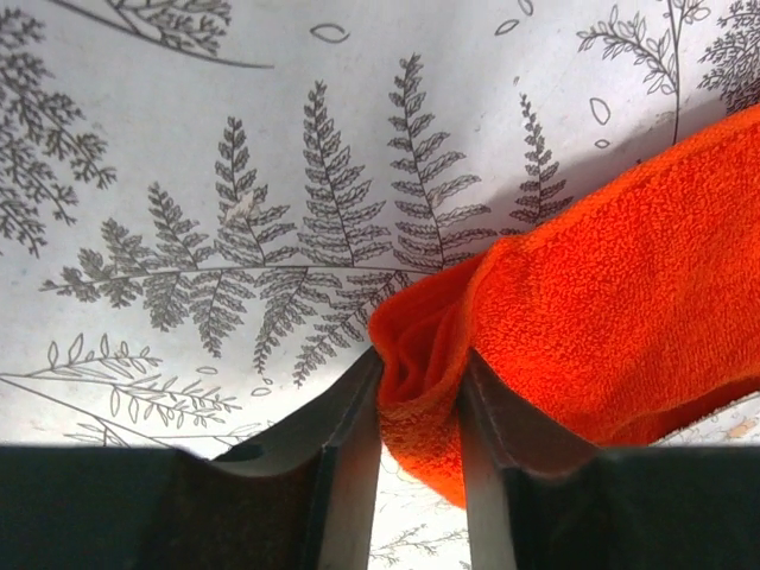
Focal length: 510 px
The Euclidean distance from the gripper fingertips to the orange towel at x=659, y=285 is 7.7 cm.
